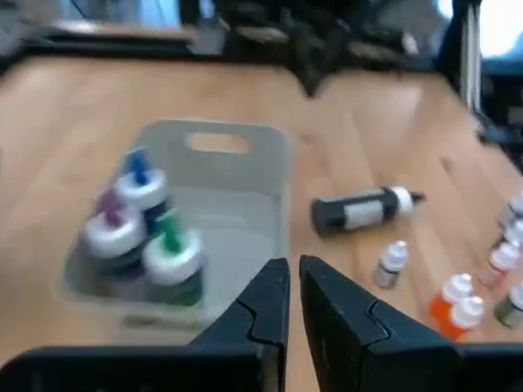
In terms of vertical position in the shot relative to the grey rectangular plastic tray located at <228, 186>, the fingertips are further down.
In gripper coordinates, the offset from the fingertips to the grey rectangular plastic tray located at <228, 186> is 4 centimeters to the left, 6 centimeters down and 27 centimeters forward.
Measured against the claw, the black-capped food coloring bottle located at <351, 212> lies right.
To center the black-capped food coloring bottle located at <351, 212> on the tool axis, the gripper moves 8 centimeters to the right and 7 centimeters down.
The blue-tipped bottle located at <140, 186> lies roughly 16 centimeters from the fingertips.
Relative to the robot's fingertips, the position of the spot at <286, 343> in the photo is lower.
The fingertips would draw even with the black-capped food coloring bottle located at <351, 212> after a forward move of 21 centimeters.
